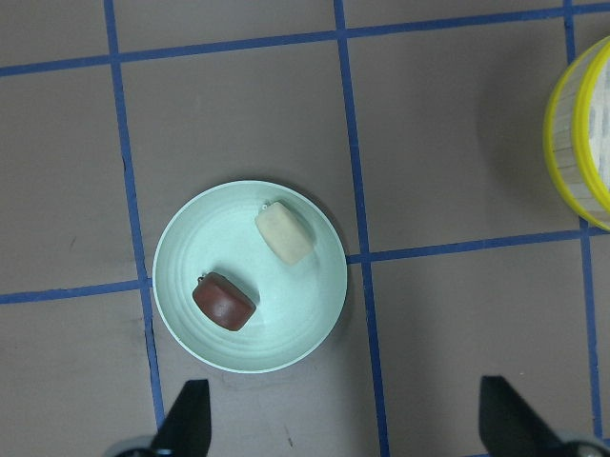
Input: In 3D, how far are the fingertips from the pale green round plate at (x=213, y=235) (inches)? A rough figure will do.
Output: around 13 inches
